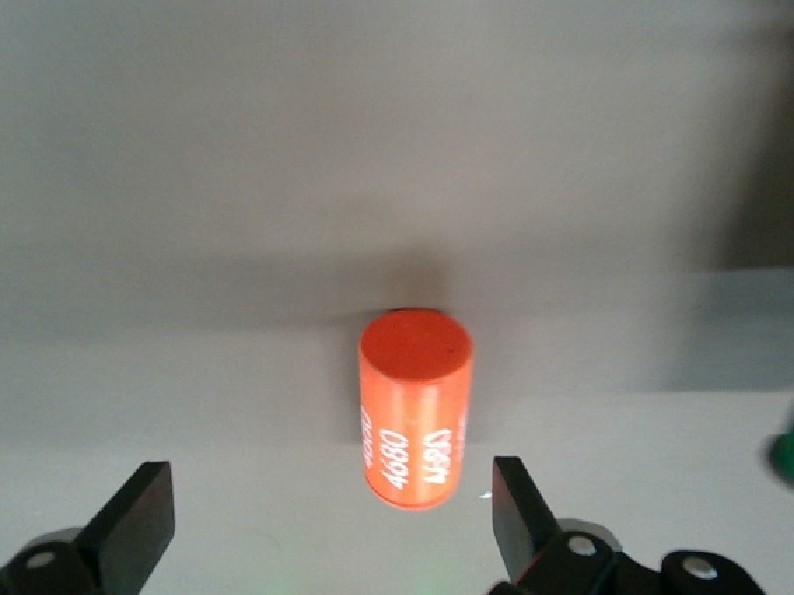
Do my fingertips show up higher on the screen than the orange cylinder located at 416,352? no
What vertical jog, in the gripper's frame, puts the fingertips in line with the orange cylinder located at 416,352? up by 23 millimeters
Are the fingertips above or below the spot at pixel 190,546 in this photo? above
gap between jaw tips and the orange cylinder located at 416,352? approximately 68 millimeters
